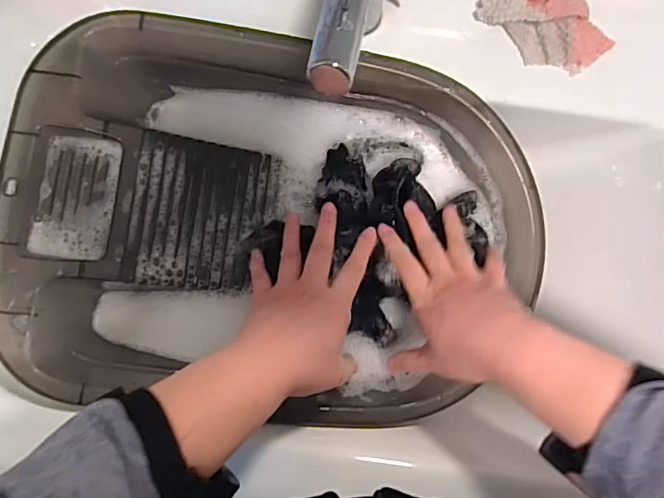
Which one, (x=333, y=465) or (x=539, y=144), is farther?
(x=539, y=144)

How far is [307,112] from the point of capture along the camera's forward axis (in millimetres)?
494

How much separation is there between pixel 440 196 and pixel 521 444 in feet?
0.771

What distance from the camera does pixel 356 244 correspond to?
443mm

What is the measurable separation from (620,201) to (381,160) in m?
0.237

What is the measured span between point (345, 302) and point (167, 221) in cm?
17.5

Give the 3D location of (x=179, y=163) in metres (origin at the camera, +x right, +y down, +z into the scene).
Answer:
(-0.139, -0.078, 0.451)

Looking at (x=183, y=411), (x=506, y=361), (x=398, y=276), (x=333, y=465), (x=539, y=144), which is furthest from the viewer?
(x=539, y=144)

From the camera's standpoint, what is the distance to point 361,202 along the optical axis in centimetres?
50.2

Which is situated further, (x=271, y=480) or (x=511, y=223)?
(x=511, y=223)

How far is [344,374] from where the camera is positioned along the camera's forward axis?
0.416 metres

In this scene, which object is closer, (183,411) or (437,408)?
(183,411)

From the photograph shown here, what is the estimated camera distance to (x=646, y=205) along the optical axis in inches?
18.20

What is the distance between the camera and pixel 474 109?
0.449m

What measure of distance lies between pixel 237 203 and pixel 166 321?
12.8 centimetres

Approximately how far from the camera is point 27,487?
0.824 ft

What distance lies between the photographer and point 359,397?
17.65 inches

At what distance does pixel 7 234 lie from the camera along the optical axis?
41.0 cm

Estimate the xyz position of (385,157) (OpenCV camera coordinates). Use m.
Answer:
(0.056, -0.096, 0.519)

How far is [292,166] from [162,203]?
0.419ft

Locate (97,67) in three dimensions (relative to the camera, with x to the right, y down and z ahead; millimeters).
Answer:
(-208, -161, 433)

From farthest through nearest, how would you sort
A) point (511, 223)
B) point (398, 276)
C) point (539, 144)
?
point (539, 144), point (511, 223), point (398, 276)
